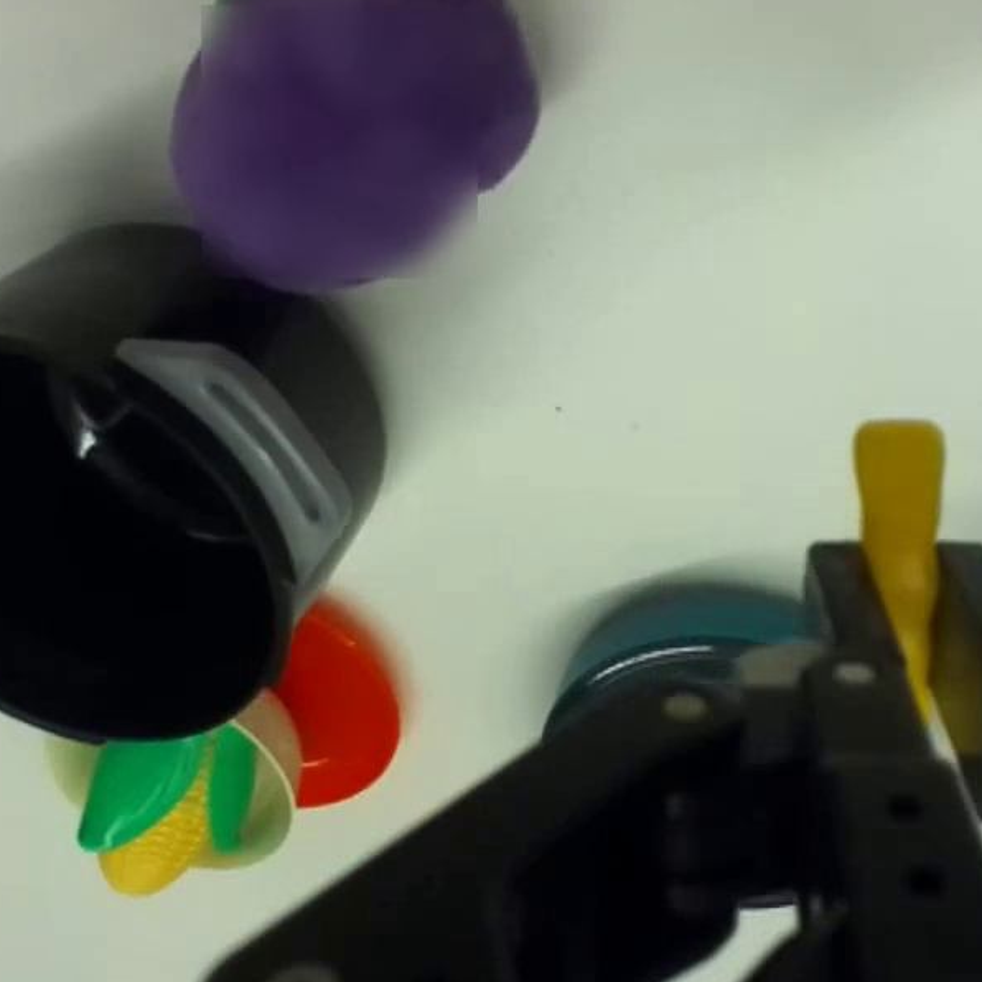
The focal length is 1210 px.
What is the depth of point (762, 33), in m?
0.279
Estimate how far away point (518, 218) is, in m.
0.310
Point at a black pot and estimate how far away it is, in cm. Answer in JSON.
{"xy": [93, 462], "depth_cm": 35.2}
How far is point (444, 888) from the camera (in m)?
0.095
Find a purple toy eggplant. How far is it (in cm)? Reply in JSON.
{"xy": [356, 99], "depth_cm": 23.6}
